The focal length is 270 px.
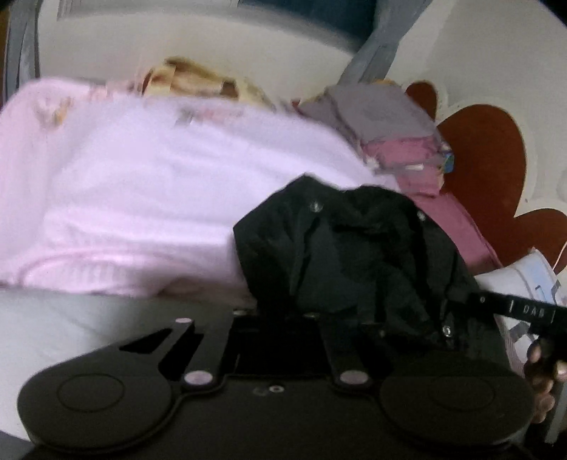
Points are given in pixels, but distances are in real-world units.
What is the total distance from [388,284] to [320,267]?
56mm

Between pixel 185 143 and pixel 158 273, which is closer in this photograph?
pixel 158 273

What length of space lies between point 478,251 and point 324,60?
1234mm

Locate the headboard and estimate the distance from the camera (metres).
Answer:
(489, 169), 0.914 metres

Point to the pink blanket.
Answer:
(160, 198)

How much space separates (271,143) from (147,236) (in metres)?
0.23

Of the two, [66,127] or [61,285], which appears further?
[66,127]

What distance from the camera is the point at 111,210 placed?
0.22 m

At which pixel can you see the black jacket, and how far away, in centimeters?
(354, 254), 19.6 centimeters

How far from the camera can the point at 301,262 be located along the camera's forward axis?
17.4 centimetres

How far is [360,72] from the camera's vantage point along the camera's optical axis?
3.970 feet

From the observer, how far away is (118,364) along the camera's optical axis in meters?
0.06

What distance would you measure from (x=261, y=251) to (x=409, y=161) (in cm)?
100.4

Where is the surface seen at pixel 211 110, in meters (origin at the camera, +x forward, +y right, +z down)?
(0.356, -0.098, -0.199)

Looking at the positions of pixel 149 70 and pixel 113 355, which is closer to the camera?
pixel 113 355

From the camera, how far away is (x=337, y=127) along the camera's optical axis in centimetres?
107.8

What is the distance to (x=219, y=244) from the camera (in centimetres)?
23.3

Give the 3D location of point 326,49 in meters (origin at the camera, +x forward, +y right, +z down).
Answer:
(1.143, 0.278, -1.055)

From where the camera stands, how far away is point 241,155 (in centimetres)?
32.0

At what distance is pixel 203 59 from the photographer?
102.5cm
